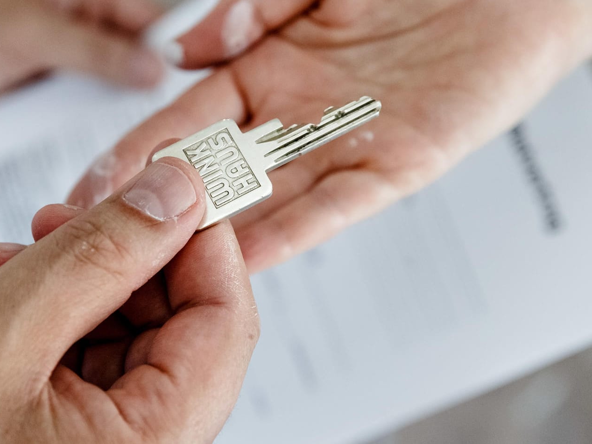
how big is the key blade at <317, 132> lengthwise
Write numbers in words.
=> twenty-nine millimetres
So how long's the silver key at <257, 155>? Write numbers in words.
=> fifty-one millimetres
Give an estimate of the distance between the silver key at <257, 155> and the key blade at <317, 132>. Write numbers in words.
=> sixteen millimetres
